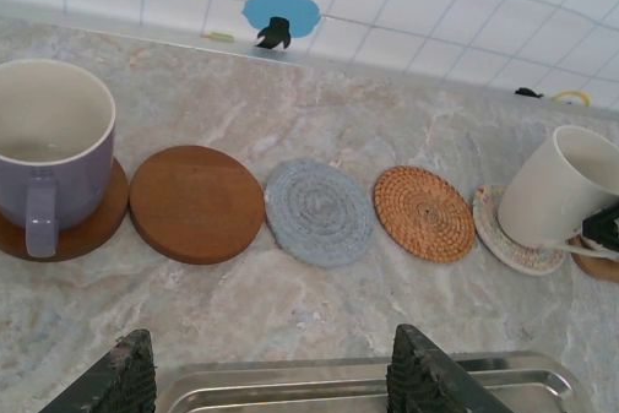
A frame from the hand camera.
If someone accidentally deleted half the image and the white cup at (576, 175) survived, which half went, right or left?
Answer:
Left.
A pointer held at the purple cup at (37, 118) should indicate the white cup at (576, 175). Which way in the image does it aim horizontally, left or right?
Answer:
Right.
